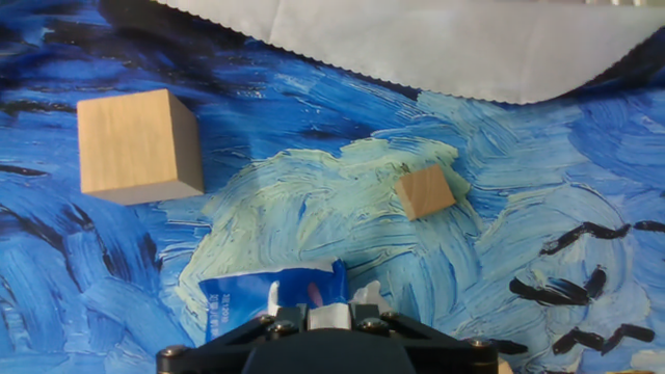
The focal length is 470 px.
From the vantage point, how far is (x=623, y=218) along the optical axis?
342 millimetres

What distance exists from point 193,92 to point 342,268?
6.82 inches

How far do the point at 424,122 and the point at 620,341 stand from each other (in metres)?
0.205

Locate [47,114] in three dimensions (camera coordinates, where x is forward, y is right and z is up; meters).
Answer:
(0.349, -0.214, 0.050)

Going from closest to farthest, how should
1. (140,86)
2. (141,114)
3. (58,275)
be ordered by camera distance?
(141,114) < (58,275) < (140,86)

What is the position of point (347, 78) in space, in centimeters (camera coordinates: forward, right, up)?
(35.9, 0.9, 8.0)

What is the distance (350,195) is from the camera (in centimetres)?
34.1

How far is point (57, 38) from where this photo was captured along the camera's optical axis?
0.358 m

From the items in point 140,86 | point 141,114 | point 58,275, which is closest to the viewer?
point 141,114

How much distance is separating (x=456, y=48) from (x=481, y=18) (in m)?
0.030

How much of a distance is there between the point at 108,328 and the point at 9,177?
133 mm

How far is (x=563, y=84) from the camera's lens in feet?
1.154

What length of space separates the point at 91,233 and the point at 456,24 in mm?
308

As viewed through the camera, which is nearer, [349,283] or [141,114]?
[141,114]

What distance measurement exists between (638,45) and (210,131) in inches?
12.67

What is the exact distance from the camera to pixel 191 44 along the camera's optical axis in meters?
0.361

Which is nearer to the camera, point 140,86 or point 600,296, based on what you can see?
point 600,296

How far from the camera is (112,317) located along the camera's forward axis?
0.324 m

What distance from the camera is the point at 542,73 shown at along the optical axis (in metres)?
0.354

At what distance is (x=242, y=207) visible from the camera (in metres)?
0.340

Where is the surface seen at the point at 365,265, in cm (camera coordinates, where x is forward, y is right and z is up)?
(33.2, 2.1, -5.9)

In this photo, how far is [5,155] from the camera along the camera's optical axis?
0.343 meters

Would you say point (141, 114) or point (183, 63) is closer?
point (141, 114)
